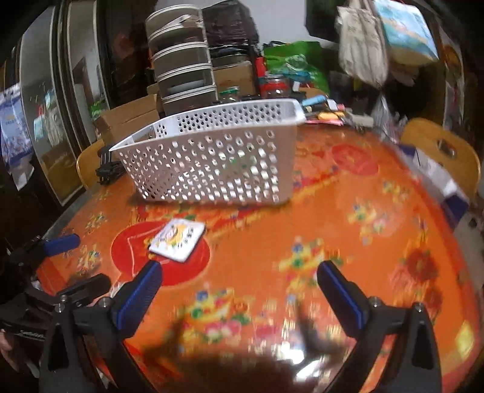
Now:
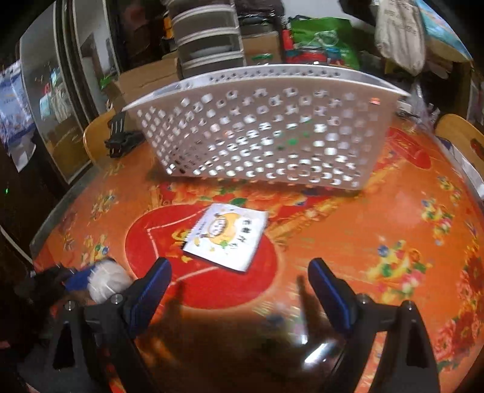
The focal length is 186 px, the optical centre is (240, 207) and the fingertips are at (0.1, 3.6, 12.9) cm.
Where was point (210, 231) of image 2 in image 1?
[166, 236]
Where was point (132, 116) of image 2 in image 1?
[116, 155]
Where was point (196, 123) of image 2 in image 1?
[161, 162]
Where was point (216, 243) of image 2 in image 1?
[169, 245]
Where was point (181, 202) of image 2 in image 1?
[151, 219]
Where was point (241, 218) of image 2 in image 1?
[188, 227]
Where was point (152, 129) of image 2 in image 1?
[129, 165]
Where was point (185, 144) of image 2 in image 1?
[153, 177]
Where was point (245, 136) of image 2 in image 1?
[191, 171]
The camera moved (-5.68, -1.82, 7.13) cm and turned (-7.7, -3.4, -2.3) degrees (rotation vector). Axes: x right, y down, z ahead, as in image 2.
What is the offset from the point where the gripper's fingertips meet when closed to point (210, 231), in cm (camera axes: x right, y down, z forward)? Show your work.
Match in image 1: (166, 236)
Lens distortion: too large to triangulate
Estimated depth ~ 16.9 cm
Right of the camera = (x - centre x) * depth / focal length = (210 - 240) * 16.9 / 186 = -2.7 cm
Down from the camera = (y - centre y) * depth / focal length = (231 - 207) * 16.9 / 186 = 2.2 cm
Offset = (right, down, depth) - fingertips = (-2.7, 2.2, 16.9) - (0.1, 3.6, 12.9) = (-2.8, -1.4, 4.0) cm
Between the fingers? no
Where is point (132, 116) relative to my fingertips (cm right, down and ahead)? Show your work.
Match in image 1: (116, 155)
Lens distortion: too large to triangulate
Estimated depth ~ 17.5 cm
Right of the camera ~ -12.9 cm
Down from the camera ~ -10.9 cm
Offset = (right, down, depth) - fingertips = (-12.9, -10.9, 17.5) - (0.1, 3.6, 12.9) = (-13.0, -14.5, 4.6) cm
Between the fingers? no
